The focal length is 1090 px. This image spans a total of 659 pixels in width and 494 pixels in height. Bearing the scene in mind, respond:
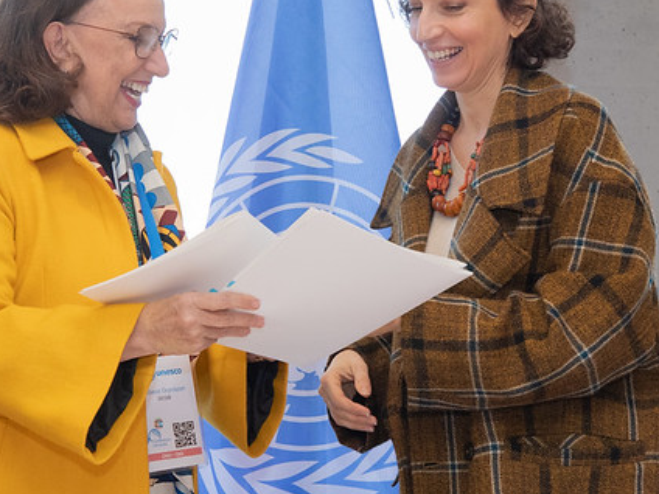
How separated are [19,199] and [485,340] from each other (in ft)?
2.55

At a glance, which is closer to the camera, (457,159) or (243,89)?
(457,159)

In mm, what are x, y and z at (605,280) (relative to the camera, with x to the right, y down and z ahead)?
(431, 52, 1694)

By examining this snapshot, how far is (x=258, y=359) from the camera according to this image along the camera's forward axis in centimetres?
206

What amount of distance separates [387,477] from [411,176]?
1.02 meters

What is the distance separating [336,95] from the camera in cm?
292

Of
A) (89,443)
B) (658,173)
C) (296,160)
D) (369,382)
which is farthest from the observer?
(658,173)

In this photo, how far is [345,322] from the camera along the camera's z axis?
5.45 feet

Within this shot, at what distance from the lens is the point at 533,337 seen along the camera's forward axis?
167 cm

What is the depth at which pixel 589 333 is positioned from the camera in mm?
1654

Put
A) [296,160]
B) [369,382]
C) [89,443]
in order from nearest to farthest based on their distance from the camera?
[89,443]
[369,382]
[296,160]

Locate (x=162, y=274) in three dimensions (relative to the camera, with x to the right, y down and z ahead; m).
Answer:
(-0.24, 0.04, 1.56)

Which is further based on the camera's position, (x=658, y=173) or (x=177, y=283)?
(x=658, y=173)

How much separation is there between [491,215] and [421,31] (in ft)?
1.40

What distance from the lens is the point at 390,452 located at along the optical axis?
2.81 meters

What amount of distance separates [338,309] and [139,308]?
0.30 m

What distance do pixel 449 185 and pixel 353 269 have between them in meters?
0.61

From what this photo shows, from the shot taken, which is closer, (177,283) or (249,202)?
(177,283)

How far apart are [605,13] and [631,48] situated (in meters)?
0.15

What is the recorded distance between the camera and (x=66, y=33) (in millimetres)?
1995

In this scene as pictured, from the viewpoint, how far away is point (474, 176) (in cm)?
188

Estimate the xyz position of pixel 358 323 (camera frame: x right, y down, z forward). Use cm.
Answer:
(4, 12, 167)

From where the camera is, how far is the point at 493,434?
5.69ft
